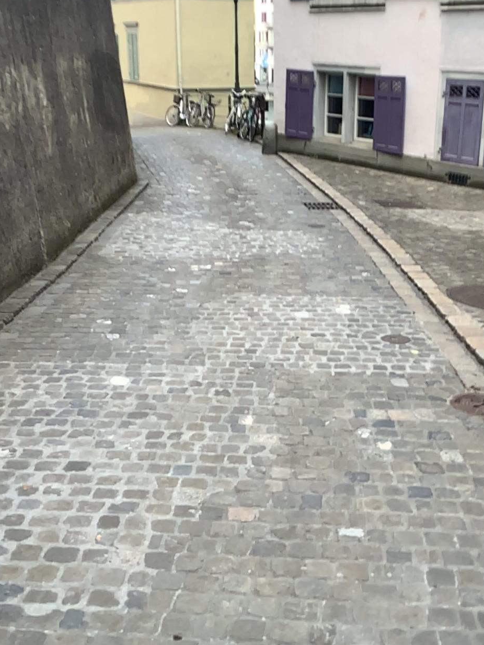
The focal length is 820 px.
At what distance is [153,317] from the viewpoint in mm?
4965

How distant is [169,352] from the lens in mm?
4448

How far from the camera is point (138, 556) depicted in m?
2.68

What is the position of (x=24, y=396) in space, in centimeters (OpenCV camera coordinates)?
(-100, 34, 389)

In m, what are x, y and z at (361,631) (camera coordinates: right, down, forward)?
(0.34, 0.87, 2.35)

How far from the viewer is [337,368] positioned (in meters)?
4.35

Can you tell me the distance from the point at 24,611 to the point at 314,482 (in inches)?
47.3

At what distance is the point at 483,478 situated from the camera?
3.23 m

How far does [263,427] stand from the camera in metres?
3.65

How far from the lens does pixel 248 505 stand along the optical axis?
300 centimetres

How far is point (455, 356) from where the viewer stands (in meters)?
4.56

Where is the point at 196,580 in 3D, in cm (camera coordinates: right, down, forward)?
(-14, 79, 257)

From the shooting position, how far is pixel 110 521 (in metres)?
2.87
